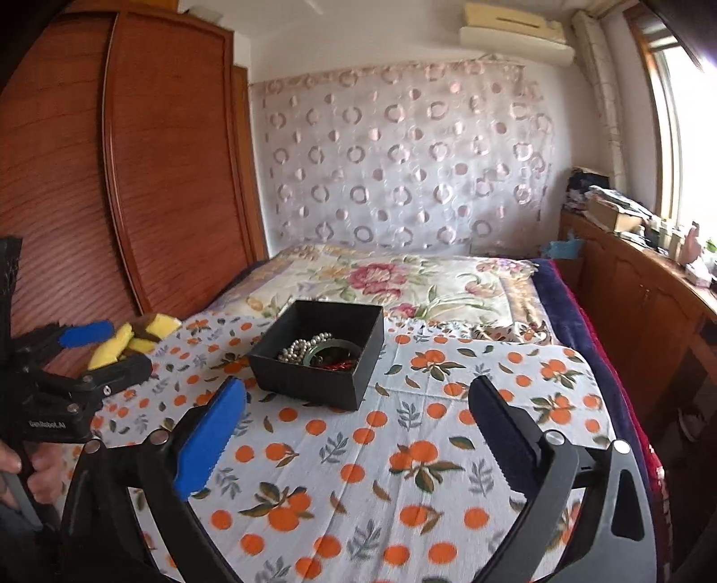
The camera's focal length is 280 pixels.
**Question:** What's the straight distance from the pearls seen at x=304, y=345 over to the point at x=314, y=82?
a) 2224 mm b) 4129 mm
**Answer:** a) 2224 mm

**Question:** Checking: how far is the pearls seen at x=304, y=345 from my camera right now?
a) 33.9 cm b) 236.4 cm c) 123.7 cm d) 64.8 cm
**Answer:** a) 33.9 cm

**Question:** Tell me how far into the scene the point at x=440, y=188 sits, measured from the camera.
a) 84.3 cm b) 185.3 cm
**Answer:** b) 185.3 cm

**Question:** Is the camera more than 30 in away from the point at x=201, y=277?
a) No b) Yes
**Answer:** b) Yes

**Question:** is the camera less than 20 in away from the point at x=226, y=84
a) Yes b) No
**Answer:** b) No

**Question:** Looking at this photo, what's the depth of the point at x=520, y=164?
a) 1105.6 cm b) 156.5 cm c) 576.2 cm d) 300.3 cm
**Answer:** b) 156.5 cm

